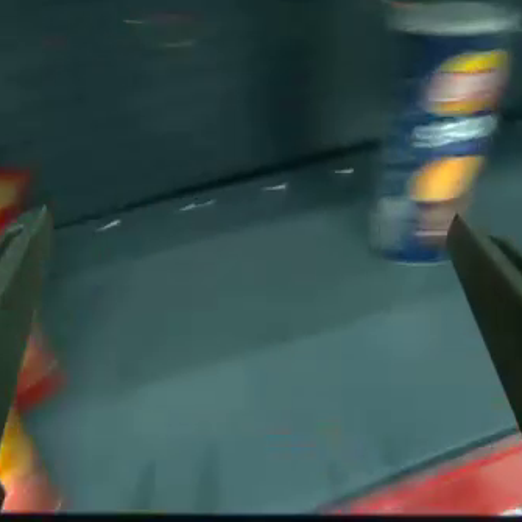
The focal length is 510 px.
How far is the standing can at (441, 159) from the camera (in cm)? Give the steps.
Physical span ≈ 20.4 cm
Edge pixels: (432, 262), (456, 2)
Apparent span = √((456 − 432)² + (262 − 2)²) = 261 px
Depth = focal length × physical span ÷ apparent span = 510 × 20.4 ÷ 261 = 39.9 cm
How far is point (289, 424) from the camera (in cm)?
33.2
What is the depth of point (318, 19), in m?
0.452
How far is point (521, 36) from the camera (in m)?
0.539
